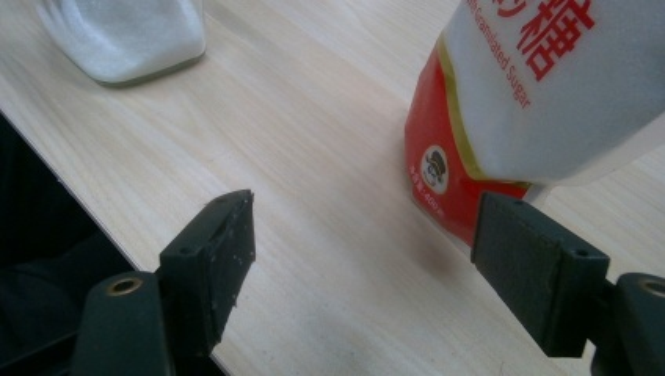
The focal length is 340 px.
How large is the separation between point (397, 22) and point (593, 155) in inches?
9.77

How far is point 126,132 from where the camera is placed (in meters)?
0.18

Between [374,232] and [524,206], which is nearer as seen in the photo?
[524,206]

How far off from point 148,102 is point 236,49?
7.5 centimetres

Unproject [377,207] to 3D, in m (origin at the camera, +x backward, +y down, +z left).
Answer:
(-0.185, 0.011, -0.024)

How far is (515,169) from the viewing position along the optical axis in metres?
0.12

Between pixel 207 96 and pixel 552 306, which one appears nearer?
pixel 552 306

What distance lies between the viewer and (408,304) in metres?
0.16

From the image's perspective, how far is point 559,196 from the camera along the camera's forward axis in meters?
0.22

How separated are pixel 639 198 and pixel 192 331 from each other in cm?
30.0

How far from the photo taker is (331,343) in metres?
0.14

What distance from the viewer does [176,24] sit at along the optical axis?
193 millimetres

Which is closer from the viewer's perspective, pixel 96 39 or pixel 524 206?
pixel 524 206

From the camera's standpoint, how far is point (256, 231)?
16.1 cm

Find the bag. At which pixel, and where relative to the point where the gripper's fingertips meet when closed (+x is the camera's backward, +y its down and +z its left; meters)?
(534, 102), offset (0.001, -0.034, -0.057)

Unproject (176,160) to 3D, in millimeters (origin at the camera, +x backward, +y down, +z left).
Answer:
(-173, -14, 79)

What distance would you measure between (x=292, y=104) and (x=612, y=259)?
0.705 ft

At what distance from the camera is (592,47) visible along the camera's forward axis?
93mm
